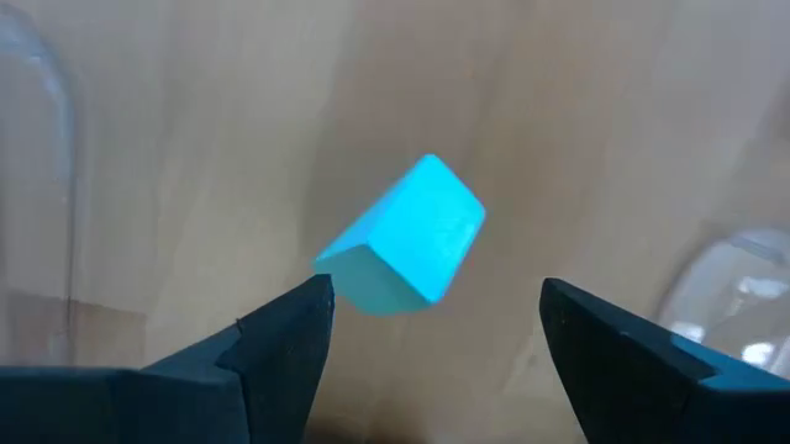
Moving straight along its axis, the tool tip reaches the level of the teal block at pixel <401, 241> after 1 cm.
